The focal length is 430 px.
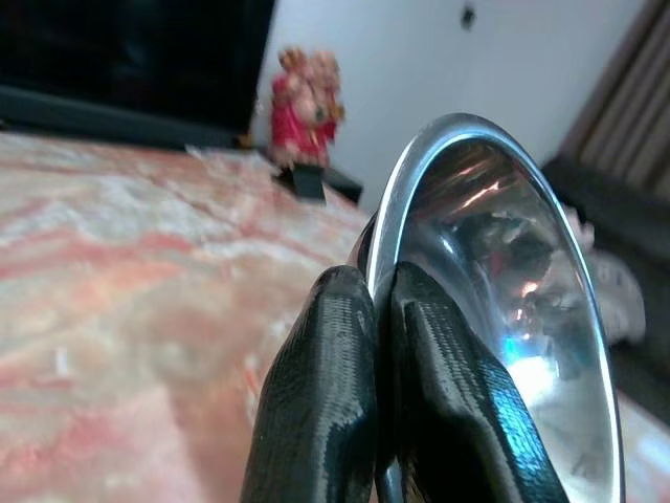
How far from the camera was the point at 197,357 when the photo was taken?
332 millimetres

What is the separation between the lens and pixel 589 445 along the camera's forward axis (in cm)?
18.0

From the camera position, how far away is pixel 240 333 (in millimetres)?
374

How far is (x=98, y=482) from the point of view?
228mm

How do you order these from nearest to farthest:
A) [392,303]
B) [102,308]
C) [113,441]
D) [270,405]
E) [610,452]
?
[270,405] < [392,303] < [610,452] < [113,441] < [102,308]

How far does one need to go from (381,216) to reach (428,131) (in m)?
0.04

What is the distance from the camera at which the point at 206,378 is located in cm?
31.6

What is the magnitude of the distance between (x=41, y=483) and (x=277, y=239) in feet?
1.26

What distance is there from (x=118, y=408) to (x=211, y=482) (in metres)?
0.08

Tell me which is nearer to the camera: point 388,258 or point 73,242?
point 388,258

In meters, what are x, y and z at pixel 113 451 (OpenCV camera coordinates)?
(-0.130, 0.115, 0.246)

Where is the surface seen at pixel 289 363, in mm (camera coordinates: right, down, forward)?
(-7, 17, 64)

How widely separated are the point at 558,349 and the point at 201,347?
0.26 metres

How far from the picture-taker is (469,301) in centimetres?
18.8

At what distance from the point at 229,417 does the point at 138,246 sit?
0.804ft

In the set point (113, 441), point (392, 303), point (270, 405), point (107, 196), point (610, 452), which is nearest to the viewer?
point (270, 405)

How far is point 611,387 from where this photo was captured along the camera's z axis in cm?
18.9

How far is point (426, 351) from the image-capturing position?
6.5cm

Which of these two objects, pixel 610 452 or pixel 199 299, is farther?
pixel 199 299

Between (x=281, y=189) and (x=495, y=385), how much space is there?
2.481 ft

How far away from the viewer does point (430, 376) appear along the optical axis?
0.203ft

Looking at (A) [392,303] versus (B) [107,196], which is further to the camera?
(B) [107,196]

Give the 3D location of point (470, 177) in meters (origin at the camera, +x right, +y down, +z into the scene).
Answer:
(0.051, -0.029, 0.165)
